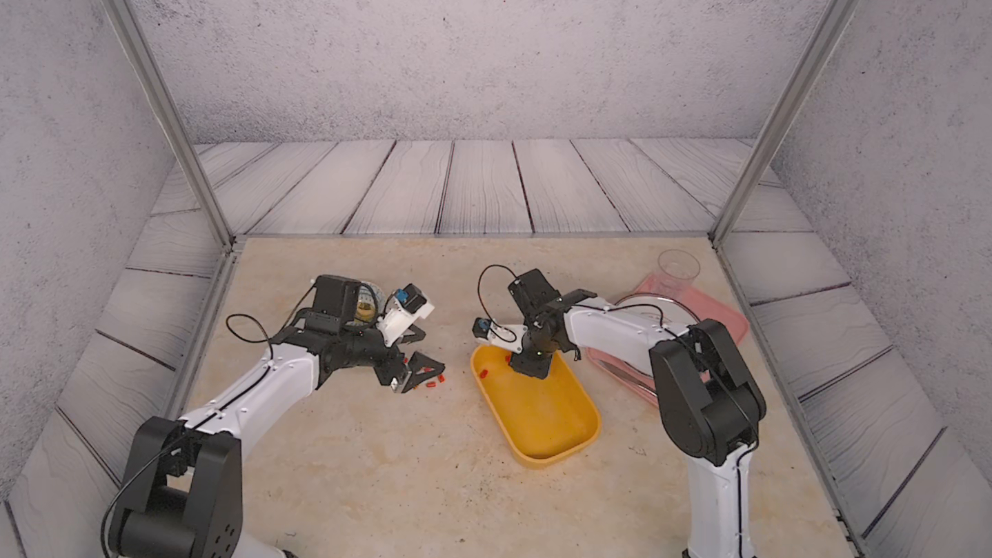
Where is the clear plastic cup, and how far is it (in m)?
(678, 272), 1.104 m
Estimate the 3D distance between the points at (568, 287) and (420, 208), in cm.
38.1
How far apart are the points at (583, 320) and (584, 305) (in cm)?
3.5
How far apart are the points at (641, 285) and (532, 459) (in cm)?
48.9
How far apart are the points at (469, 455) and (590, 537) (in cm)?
22.7
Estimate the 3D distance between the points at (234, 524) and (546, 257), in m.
0.887
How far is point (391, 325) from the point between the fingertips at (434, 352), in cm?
11.1
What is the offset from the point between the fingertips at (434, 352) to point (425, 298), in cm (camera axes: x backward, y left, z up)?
7.9, 1.2, 9.1
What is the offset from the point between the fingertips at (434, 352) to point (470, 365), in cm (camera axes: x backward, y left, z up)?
-9.9, -6.4, -3.9
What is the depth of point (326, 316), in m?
0.704
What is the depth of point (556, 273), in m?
1.167
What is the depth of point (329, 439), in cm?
91.8
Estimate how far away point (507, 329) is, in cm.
90.6
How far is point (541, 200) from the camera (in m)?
1.199
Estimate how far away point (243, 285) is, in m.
1.167
